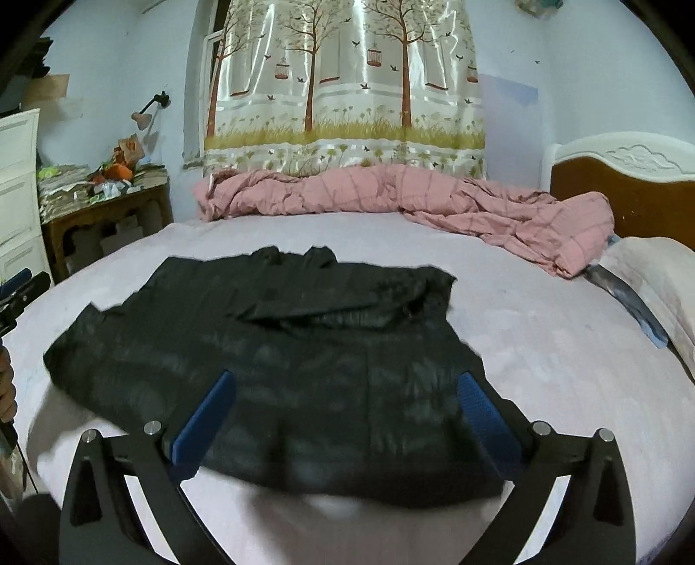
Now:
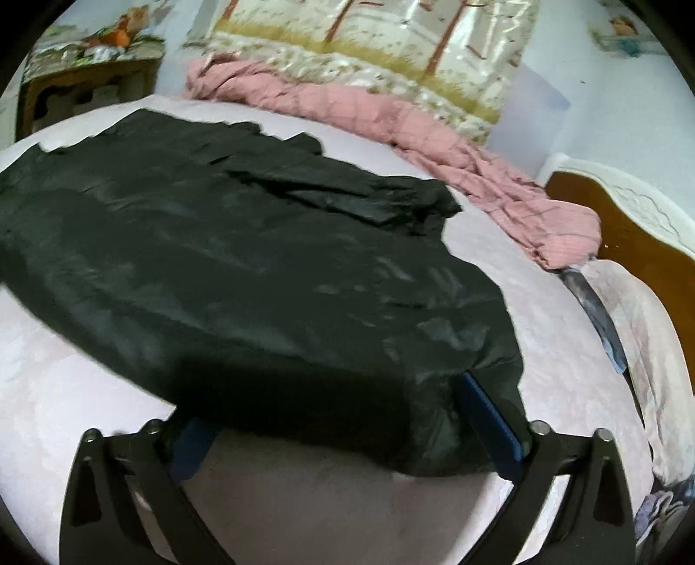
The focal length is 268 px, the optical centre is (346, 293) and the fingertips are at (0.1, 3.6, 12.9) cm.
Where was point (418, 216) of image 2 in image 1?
[412, 309]
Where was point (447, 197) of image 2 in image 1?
[436, 278]
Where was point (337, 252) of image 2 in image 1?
[345, 376]
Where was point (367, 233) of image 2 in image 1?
[368, 348]
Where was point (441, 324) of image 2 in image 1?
[423, 409]
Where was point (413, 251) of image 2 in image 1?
[403, 350]
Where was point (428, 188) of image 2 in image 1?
[416, 280]
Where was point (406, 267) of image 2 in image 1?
[395, 369]
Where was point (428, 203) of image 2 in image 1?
[418, 295]
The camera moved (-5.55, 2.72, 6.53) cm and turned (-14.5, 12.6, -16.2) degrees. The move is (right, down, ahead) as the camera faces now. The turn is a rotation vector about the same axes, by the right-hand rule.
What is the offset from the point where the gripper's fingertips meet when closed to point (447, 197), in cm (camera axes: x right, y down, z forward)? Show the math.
Same point in image 1: (436, 278)
Lens distortion: too large to triangulate
Depth by eye ≈ 26.9 cm
Right of the camera ≈ 11.2 cm
Down from the camera ≈ -10.6 cm
From the fingertips = (right, down, depth) - fingertips = (11.2, -10.6, 26.9) - (0.1, 3.6, 12.9) = (11.1, -14.2, 14.0) cm
Would closing now pinch that exact spot? no
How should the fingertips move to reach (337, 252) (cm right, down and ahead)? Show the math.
Same point in image 1: (345, 376)
Lens distortion: small
With the camera's turn undone = (345, 376) rotated by (14.5, -12.6, 16.2) degrees = (273, 296)
Shift in x = 273 - 337 = -64 px
Pixels from centre = 273 - 346 = -73 px
Depth = (focal length × move right - pixels from centre × move ahead) / shift = (268 × (-5.55) - (-73) × 6.53) / (-64) = (-1487.4 - (-476.69)) / (-64) = -1010.71 / (-64) = 15.8 cm
Right of the camera = (x - centre x) × depth / focal length = (337 - 346) × 15.8 / 268 = -0.5 cm
Down from the camera = (y - centre y) × depth / focal length = (252 - 293) × 15.8 / 268 = -2.4 cm
From the fingertips = (right, down, depth) - fingertips = (-0.5, -2.4, 15.8) - (0.1, 3.6, 12.9) = (-0.6, -6.0, 2.9) cm
Would closing now pinch that exact spot? no
